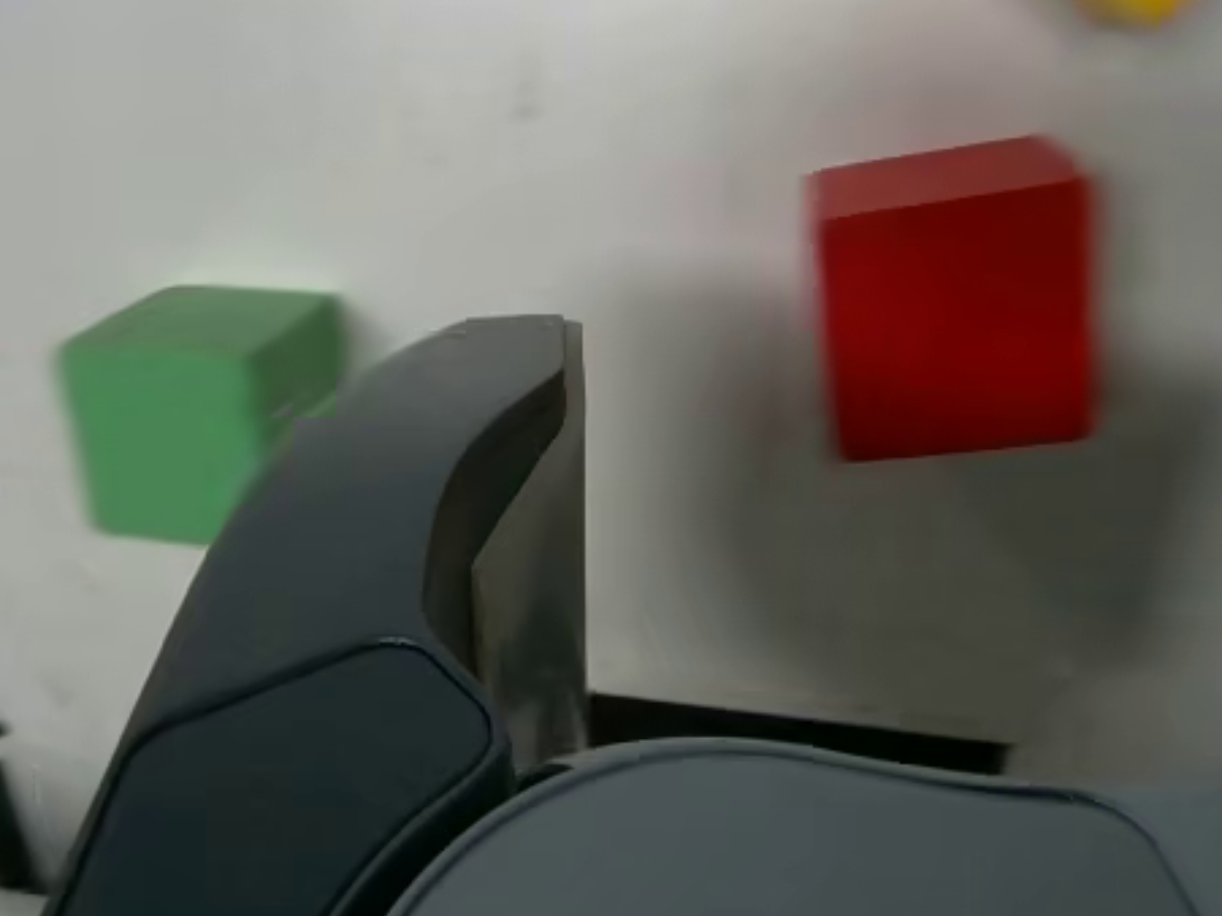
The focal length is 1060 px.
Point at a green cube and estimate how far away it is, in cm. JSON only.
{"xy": [188, 386], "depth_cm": 19.4}
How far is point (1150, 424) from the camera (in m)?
0.193
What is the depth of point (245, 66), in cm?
20.3
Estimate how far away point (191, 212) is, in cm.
22.0
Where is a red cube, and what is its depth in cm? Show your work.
Pixel: (952, 250)
Edges: (821, 313), (1090, 284)
Size in the image = sqrt((1090 - 821)^2 + (313 - 284)^2) = 271 px
Actual size ≈ 3.8 cm
Distance = focal length * actual size / size in the image = 1060 * 3.8 / 271 = 14.9 cm
